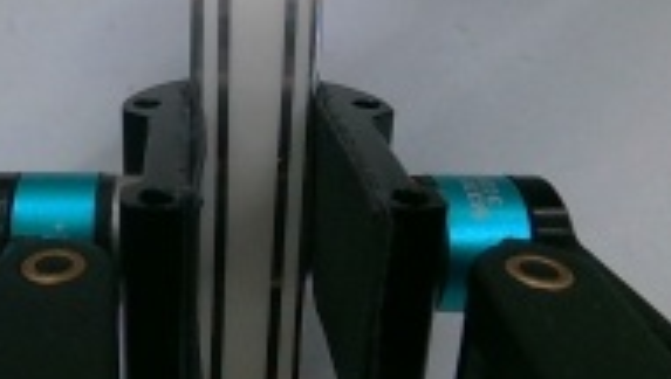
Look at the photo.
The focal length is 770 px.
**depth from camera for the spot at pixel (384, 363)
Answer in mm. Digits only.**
80

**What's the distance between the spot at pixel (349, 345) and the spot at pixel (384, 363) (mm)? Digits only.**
5

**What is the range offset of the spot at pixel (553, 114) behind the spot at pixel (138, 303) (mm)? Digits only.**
56

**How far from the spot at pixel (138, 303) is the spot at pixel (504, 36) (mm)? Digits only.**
85

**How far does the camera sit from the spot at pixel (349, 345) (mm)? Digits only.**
84

